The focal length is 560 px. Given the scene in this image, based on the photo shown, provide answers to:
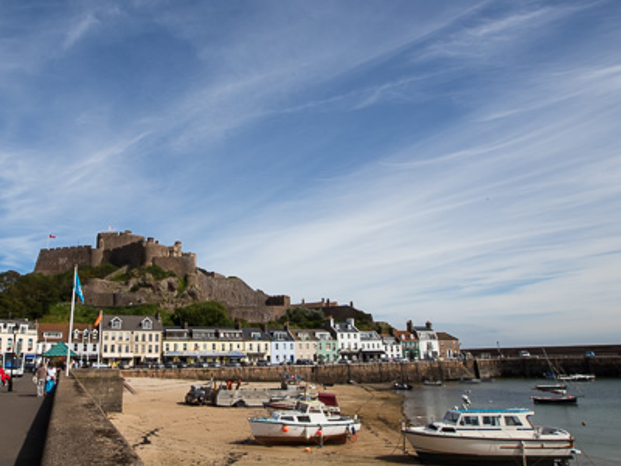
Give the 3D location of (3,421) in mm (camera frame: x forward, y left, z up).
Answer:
(14926, 8687, -5356)

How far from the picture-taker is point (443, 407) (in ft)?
159

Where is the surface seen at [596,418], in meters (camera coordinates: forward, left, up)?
(42.05, -19.50, -12.78)

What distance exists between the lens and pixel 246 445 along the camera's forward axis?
2333 cm

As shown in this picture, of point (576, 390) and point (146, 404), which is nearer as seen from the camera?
point (146, 404)

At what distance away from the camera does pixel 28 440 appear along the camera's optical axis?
1175 centimetres

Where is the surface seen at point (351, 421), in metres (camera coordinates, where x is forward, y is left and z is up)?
(25.91, -1.72, -8.50)

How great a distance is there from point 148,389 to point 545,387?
44267mm

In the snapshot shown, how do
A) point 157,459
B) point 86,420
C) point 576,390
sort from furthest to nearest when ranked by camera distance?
1. point 576,390
2. point 157,459
3. point 86,420

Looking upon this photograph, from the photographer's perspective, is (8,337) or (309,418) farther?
(8,337)

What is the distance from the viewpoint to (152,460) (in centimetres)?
1743

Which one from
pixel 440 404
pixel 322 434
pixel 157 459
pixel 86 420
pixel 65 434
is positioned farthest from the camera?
pixel 440 404

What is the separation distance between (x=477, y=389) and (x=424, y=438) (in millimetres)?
59278

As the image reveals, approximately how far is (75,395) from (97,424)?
25.3ft

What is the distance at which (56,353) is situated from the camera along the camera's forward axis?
30141mm

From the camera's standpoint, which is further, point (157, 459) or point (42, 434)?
point (157, 459)

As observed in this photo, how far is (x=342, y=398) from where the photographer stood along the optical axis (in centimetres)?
5535

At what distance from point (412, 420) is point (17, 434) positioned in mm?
29212

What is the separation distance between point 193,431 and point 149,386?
32104mm

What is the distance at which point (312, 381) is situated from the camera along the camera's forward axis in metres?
79.8

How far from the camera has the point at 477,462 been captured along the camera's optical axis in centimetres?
2055

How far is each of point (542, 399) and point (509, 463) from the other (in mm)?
37265

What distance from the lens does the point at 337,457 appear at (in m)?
21.3
